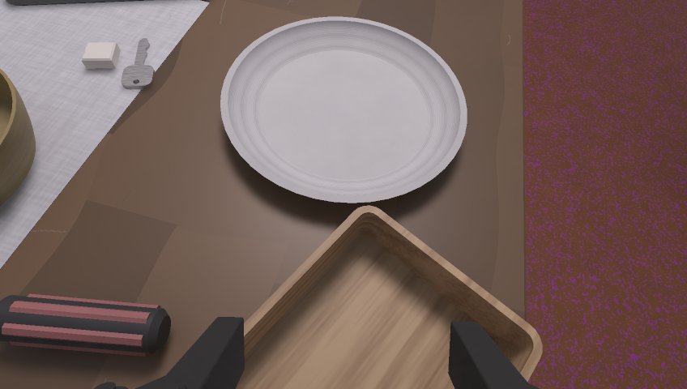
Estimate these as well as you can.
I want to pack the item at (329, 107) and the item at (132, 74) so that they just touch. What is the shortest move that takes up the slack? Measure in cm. 5.4
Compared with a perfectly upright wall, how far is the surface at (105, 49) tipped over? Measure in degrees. 90
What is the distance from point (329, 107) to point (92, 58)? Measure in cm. 16.3
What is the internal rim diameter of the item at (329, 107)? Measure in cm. 15.1
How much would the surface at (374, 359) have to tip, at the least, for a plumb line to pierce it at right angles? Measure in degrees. 0
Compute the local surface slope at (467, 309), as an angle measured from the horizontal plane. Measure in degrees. 90
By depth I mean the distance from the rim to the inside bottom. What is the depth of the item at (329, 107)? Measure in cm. 1.2
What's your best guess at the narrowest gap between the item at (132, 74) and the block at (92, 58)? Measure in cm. 0.7
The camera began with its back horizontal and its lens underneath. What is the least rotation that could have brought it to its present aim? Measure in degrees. 30
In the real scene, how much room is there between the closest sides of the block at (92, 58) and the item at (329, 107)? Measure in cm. 8.3
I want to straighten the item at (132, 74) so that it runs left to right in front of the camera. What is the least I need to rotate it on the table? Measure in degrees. 83
